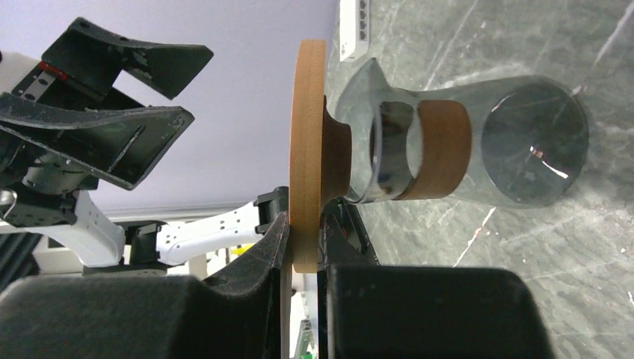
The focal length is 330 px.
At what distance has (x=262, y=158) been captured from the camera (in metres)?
0.83

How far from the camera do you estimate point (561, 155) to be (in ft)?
0.66

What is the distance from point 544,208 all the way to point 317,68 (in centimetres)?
18.3

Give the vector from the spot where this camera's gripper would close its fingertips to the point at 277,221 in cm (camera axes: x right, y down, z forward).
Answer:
(-1.2, -0.2, -2.0)

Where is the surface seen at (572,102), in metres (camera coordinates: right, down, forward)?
(0.149, -0.045, 0.192)

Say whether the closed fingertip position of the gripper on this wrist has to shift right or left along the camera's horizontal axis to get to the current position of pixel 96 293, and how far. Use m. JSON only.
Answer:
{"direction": "left", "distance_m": 0.017}

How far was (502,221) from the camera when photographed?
0.25 m

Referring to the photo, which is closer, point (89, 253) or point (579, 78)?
point (579, 78)

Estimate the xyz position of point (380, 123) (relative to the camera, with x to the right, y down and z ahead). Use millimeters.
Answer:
(29, -28, 164)

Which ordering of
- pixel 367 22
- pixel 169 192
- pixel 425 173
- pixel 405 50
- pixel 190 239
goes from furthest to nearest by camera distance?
pixel 169 192 → pixel 190 239 → pixel 367 22 → pixel 405 50 → pixel 425 173

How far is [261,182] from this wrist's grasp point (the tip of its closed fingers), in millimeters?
749

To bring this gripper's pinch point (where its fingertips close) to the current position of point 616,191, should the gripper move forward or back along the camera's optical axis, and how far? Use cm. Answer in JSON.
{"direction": "forward", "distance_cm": 2.3}

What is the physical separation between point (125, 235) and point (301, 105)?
1.800 ft

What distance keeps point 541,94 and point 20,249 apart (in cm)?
370.6

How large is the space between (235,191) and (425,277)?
2.896 feet

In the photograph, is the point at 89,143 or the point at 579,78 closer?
the point at 579,78

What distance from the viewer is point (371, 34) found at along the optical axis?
18.31 inches

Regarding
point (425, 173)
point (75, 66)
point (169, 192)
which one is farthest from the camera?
point (169, 192)

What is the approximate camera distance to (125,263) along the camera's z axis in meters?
0.54

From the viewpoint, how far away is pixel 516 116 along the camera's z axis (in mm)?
225

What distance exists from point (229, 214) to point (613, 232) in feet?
1.60

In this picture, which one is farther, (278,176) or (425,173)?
(278,176)

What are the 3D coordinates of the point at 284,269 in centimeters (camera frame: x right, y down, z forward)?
(-1.2, 2.8, 9.9)

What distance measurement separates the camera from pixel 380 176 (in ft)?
0.56

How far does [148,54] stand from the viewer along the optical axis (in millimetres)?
298

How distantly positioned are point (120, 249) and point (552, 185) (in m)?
0.58

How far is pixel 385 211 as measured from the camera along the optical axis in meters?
0.44
